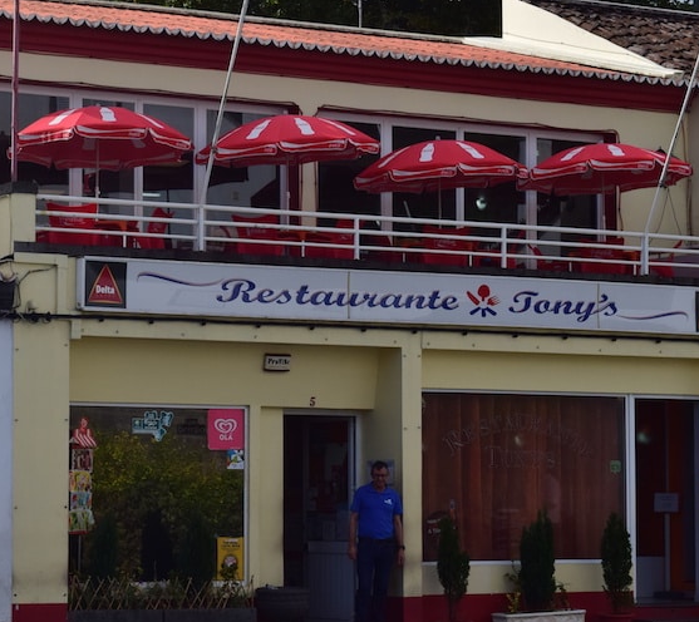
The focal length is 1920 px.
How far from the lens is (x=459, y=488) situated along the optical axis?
21346 millimetres

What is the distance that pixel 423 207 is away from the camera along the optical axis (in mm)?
23581

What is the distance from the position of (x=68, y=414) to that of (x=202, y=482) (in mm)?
1965

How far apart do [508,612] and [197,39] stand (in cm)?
733

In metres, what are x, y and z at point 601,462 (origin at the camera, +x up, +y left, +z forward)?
(-1.75, -2.92, 22.21)

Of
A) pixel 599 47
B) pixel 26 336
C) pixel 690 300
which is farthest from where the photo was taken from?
pixel 599 47

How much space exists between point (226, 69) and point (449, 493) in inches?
218

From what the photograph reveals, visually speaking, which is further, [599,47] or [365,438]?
[599,47]

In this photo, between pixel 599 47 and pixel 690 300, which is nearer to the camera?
pixel 690 300

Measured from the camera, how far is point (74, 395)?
759 inches

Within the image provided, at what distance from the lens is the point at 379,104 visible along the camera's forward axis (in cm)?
2308

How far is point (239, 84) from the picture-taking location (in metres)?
22.3

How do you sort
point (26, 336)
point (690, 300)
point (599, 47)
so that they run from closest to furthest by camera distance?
point (26, 336) < point (690, 300) < point (599, 47)

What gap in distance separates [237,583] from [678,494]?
19.9 ft

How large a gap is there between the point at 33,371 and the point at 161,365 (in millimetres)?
1714

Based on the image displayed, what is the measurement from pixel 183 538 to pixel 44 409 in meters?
2.18

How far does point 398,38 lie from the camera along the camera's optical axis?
87.9 ft

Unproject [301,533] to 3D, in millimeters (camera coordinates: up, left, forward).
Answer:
(-2489, 533, 21451)

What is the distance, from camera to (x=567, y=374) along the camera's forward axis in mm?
21834

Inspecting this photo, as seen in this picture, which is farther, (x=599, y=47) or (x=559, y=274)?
(x=599, y=47)

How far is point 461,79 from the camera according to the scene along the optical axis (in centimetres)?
2354

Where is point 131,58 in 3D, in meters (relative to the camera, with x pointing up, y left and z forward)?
(2.87, 2.48, 21.78)

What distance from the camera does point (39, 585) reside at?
1820 centimetres
